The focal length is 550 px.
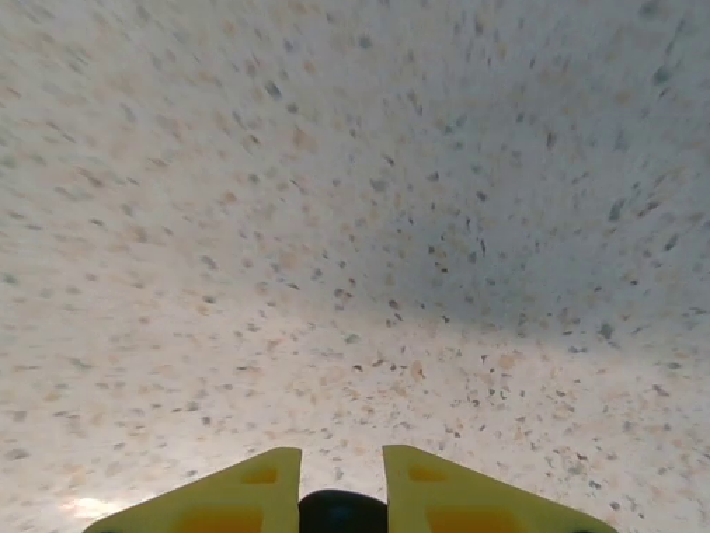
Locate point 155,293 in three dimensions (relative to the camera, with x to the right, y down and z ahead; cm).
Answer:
(-5.8, 0.8, 15.8)

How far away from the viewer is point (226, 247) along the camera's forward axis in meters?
0.156

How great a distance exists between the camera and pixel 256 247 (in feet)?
0.509

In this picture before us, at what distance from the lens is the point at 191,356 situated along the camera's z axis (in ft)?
0.517

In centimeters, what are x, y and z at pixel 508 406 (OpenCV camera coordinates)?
(4.2, 3.8, 15.0)

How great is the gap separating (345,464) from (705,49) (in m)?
0.146

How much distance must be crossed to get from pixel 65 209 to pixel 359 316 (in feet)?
0.305

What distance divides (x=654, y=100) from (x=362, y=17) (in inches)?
3.15

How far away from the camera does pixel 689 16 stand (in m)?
0.144

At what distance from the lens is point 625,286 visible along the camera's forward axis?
5.78 inches

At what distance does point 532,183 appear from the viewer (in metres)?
0.148

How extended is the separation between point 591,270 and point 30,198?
16.2 cm

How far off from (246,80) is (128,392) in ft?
0.318

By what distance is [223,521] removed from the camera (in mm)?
71

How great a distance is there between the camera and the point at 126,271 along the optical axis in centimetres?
15.8

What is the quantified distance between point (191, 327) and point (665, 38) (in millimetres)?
150

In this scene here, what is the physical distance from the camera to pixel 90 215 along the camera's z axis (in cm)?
15.9

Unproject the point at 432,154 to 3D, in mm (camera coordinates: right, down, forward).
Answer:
(21, -30, 150)
